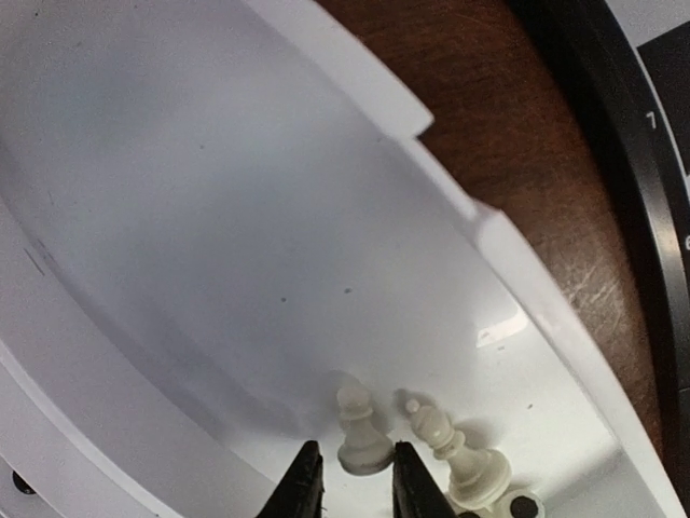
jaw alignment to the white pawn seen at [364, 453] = Right by 0.2 centimetres and up by 0.7 centimetres
